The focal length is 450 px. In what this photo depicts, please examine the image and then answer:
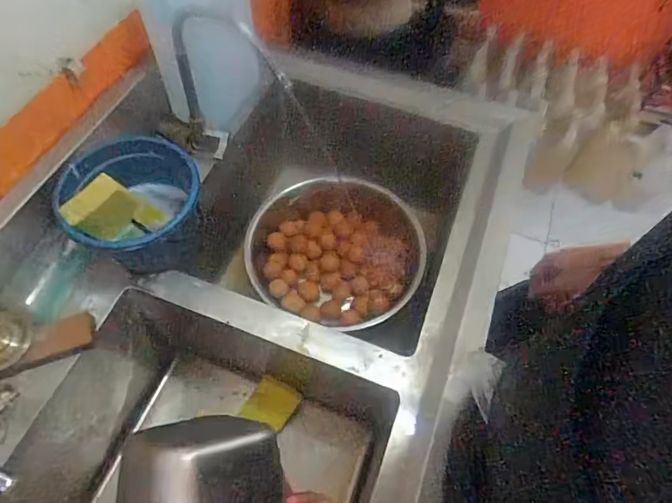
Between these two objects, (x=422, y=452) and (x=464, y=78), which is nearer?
(x=422, y=452)

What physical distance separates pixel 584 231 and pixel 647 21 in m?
0.83

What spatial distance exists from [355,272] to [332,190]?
7.82 inches

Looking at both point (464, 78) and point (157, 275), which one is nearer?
point (157, 275)

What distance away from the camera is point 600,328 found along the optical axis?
22.81 inches

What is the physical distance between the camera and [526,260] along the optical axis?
1814 millimetres

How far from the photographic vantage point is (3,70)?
0.57m

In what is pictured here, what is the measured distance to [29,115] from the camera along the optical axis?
0.64 meters

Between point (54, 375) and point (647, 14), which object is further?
point (647, 14)

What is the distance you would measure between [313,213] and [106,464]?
0.64 metres

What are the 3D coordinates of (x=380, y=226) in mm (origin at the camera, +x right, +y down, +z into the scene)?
(100, -57, 1008)

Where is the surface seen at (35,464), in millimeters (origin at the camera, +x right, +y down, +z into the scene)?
(-493, 349, 734)

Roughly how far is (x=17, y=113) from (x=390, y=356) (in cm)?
61.9

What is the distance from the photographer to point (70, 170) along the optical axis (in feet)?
2.09

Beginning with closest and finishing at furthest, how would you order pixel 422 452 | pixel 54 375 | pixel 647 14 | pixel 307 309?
1. pixel 422 452
2. pixel 54 375
3. pixel 307 309
4. pixel 647 14

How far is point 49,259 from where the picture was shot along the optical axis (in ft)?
2.21

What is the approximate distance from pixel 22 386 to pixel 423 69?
151.1cm

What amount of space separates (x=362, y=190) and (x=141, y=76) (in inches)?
19.42

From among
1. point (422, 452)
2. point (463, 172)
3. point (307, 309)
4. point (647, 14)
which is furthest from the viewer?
point (647, 14)

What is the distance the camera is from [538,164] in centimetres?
170.3

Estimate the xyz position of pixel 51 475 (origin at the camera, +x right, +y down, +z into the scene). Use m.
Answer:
(-0.477, 0.376, 0.749)

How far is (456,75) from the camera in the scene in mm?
1783

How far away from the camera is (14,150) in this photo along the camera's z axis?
634mm
